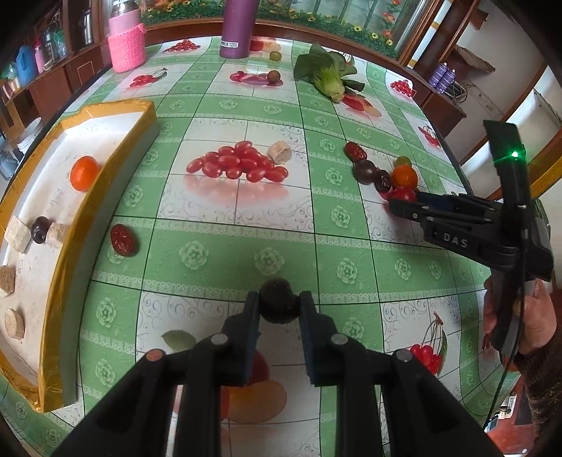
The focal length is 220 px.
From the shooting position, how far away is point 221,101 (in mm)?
233

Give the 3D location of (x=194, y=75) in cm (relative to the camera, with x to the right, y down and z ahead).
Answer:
(-13.8, -27.5, 25.8)

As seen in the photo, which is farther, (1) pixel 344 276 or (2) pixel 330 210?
(2) pixel 330 210

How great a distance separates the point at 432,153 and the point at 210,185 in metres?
0.40

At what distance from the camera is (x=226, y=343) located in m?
0.07

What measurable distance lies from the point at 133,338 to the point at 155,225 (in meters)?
0.09

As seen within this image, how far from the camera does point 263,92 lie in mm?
259

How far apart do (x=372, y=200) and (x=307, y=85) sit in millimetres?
248

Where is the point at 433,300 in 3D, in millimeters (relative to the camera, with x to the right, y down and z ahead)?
(169, 63, 182)

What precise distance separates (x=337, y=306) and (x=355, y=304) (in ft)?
0.06

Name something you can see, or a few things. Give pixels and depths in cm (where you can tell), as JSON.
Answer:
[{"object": "green-and-white checked tablecloth", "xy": [225, 246], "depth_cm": 16.1}, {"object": "orange tomato", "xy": [84, 173]}, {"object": "dark round fruit", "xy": [278, 304], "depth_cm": 10.7}]

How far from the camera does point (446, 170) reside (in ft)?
1.00

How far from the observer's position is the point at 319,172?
21.1cm

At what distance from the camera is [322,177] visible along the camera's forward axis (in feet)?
0.69

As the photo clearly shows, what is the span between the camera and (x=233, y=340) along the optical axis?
0.243ft

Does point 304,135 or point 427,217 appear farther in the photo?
point 304,135

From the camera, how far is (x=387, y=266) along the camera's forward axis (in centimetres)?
18.5

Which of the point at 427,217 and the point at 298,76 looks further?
the point at 298,76
